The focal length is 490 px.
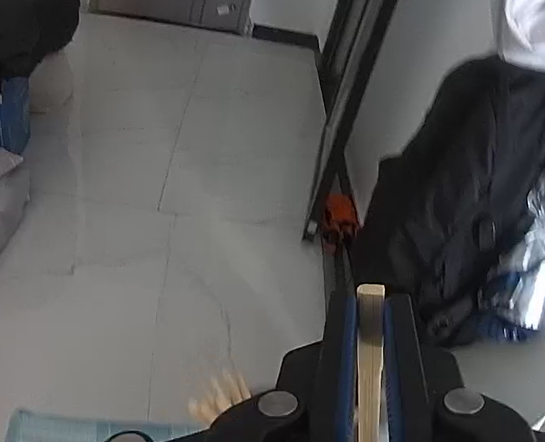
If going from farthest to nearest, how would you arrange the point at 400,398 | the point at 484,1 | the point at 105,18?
the point at 105,18, the point at 484,1, the point at 400,398

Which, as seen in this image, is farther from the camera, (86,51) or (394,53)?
(86,51)

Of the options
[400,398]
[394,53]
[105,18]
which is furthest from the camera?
[105,18]

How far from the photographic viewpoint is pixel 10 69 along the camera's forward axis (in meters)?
0.96

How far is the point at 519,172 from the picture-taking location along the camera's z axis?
47.5 centimetres

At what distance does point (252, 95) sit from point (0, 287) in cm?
125.6

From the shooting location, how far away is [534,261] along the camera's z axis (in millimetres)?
469

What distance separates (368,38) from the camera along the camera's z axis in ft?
2.99

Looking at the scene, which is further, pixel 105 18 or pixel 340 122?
pixel 105 18

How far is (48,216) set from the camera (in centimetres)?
116.4

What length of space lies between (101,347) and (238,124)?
99.9 centimetres

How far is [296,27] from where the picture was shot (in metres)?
2.37

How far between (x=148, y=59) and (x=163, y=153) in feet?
2.35

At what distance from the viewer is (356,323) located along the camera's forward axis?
4.31 inches

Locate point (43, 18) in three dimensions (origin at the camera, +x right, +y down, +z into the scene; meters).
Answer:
(-0.570, -0.463, 0.998)

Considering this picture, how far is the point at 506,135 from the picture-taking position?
45.7 centimetres

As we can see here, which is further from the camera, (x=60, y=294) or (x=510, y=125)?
(x=60, y=294)

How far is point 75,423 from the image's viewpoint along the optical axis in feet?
1.31

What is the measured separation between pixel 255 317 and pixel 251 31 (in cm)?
175.9

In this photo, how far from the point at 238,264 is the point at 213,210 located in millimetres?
203

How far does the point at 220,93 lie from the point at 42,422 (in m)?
1.61

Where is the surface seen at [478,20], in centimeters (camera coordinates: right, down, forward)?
(35.0, -35.4, 73.9)

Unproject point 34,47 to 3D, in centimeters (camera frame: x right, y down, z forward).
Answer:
(-56.5, -37.8, 96.9)
